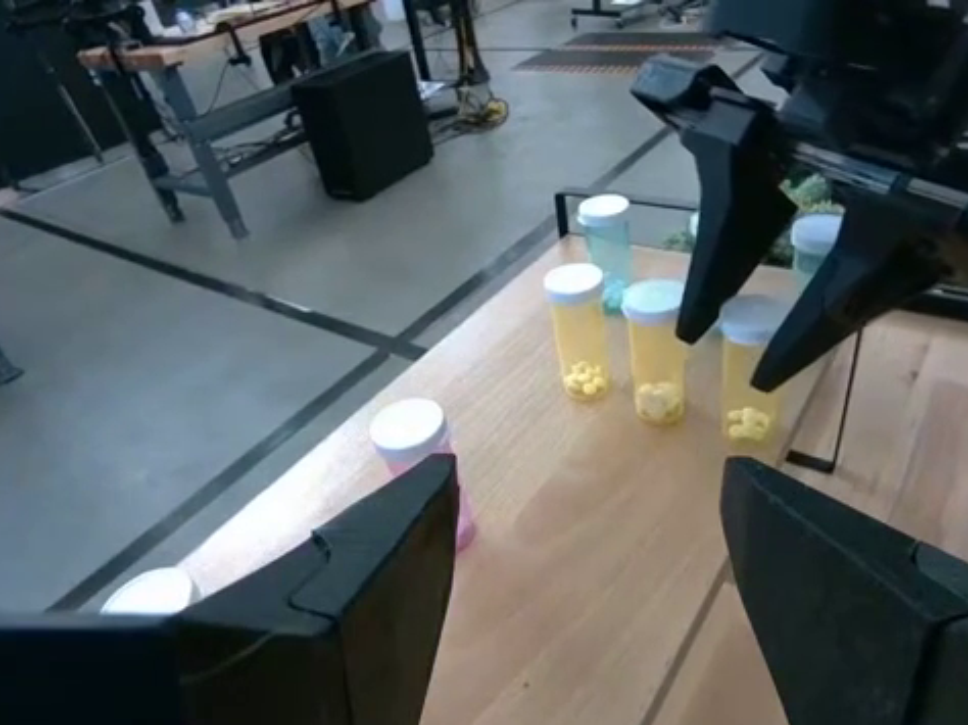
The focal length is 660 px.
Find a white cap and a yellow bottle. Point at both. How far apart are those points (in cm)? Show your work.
White cap: pixel (572, 282), depth: about 29.0 cm
Yellow bottle: pixel (650, 303), depth: about 27.0 cm
Offset in the image plane: about 3.3 cm
Depth offset = 29.0 - 27.0 = 2.0 cm
Total distance = sqrt(offset in the image plane^2 + depth offset^2) = sqrt(3.3^2 + 2.0^2) = 3.9 cm
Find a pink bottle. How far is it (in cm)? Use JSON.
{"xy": [409, 425], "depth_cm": 22.8}
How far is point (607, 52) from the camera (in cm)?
488.2
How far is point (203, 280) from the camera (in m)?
2.80
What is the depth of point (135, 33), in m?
2.96
